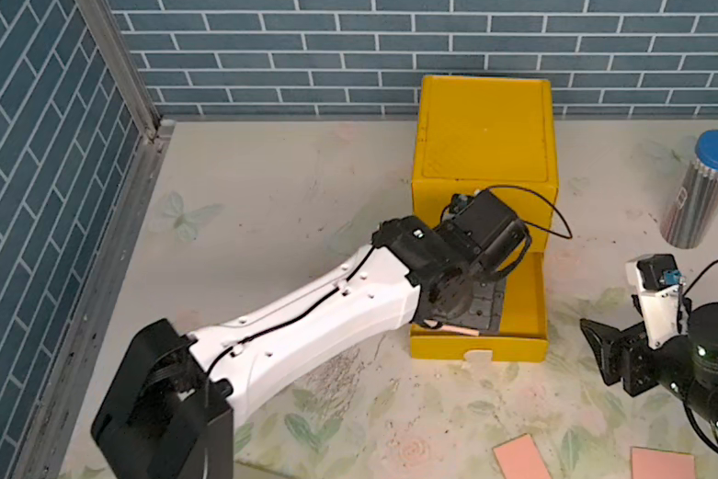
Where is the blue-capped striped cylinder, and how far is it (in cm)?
(696, 202), 98.2 cm
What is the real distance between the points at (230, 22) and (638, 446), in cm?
88.2
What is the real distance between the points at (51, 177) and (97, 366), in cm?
27.8
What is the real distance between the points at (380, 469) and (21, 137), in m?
0.643
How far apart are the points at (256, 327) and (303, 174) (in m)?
0.694
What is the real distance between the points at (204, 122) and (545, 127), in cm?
67.8
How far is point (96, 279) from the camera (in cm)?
107.7
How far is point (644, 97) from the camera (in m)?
1.244
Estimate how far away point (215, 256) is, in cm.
109.8
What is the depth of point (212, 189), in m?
1.131
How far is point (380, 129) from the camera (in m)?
1.253
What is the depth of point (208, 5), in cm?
109.0
